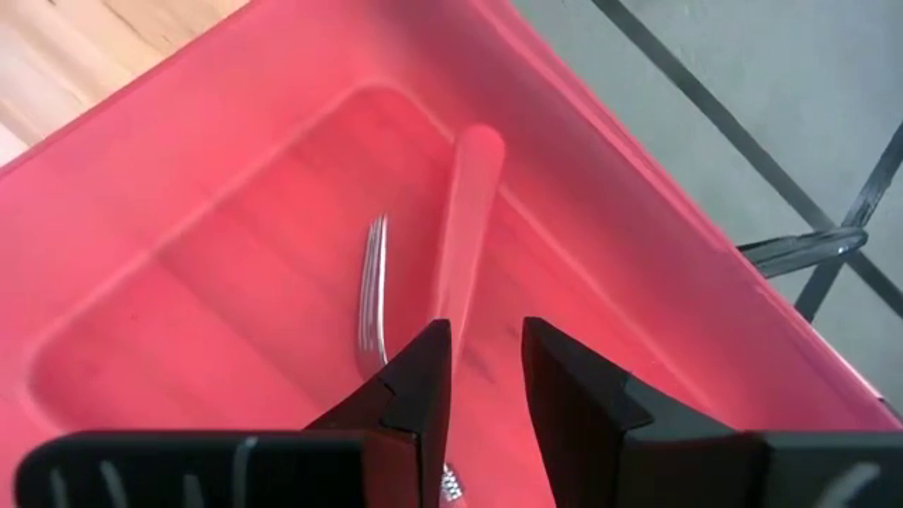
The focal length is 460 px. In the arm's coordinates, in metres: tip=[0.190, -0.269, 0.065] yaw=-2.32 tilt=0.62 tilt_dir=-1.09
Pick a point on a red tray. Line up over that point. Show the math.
Red tray: pixel (189, 206)
Going straight down, the gripper lands at: (433, 343)
Gap right in the image ≈ -0.090 m
Gap up in the image ≈ 0.047 m
Image right, in the arm's axes = (cos(yaw), sin(yaw)) = (cos(-2.32), sin(-2.32)) = (-0.681, -0.732)
Image up, in the arm's axes = (-sin(yaw), cos(yaw)) = (0.732, -0.681)
Move = gap right * image right + gap up * image up = -0.090 * (-0.681, -0.732) + 0.047 * (0.732, -0.681) = (0.096, 0.034) m
Target = tip + move = (0.190, -0.269) + (0.096, 0.034) = (0.286, -0.235) m
Distance to move = sqrt(0.096^2 + 0.034^2) = 0.102 m
Already lined up (within 0.02 m)? 0.102 >= 0.02, so no
